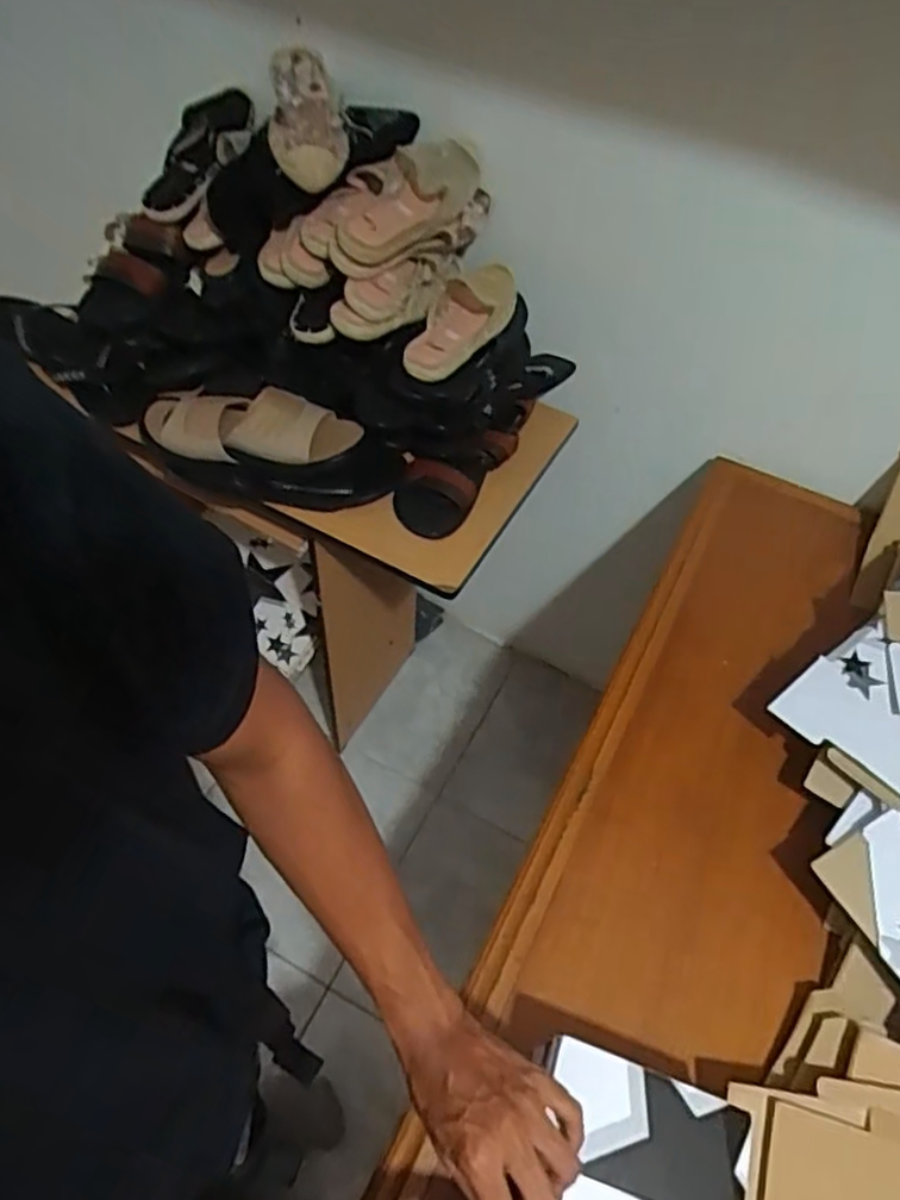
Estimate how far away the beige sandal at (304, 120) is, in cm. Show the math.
Endpoints: (283, 47), (322, 192)
Real span ≈ 16.9 cm
Span in the image = sqrt((322 - 283)^2 + (192 - 47)^2) = 150 px
Focal length ≈ 760 px
Distance = focal length * real span / span in the image = 760 * 16.9 / 150 = 85.6 cm
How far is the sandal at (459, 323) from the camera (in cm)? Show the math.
Endpoints: (500, 264), (424, 383)
Real span ≈ 17.6 cm
Span in the image = sqrt((500 - 424)^2 + (383 - 264)^2) = 141 px
Distance = focal length * real span / span in the image = 760 * 17.6 / 141 = 94.9 cm
